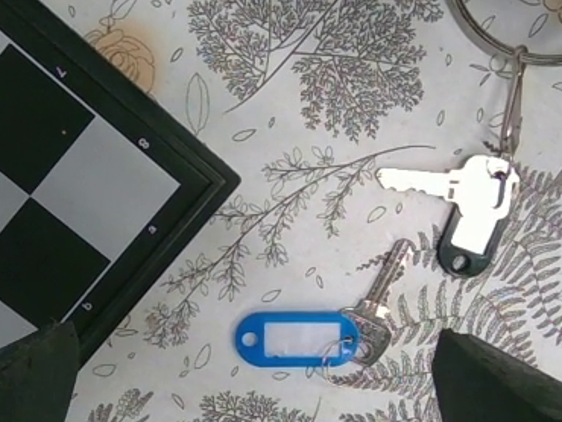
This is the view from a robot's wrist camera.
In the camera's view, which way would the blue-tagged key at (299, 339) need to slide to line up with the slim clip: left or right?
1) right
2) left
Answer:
1)
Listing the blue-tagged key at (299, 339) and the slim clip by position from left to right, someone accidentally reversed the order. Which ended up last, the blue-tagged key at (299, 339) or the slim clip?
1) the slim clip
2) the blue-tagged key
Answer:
2)
